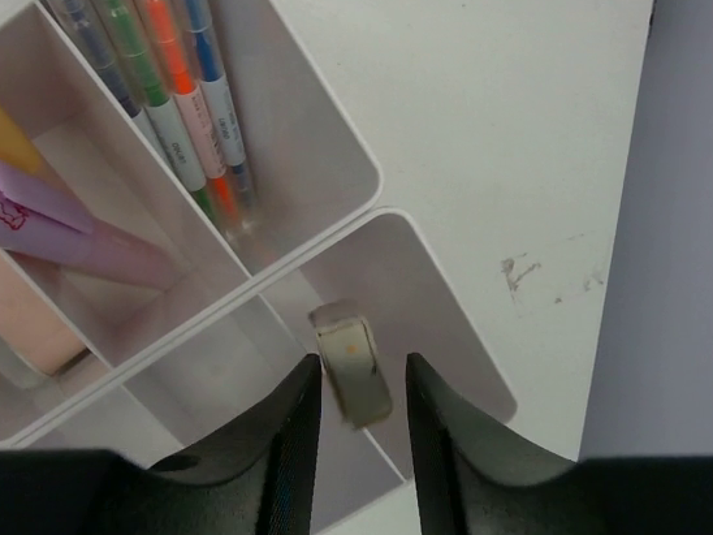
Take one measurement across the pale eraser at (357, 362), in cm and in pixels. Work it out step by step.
Real size ~ 1.4 cm
Edge pixels: (325, 371), (376, 357)
Apparent size = sqrt((376 - 325)**2 + (371 - 357)**2) = 53 px
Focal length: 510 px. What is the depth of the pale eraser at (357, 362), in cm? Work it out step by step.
Depth = focal length * real size / apparent size = 510 * 1.4 / 53 = 13.5 cm
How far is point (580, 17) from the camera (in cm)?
37.0
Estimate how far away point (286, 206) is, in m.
0.221
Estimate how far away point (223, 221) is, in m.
0.247
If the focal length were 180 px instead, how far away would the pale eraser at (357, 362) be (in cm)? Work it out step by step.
Depth = focal length * real size / apparent size = 180 * 1.4 / 53 = 4.8 cm
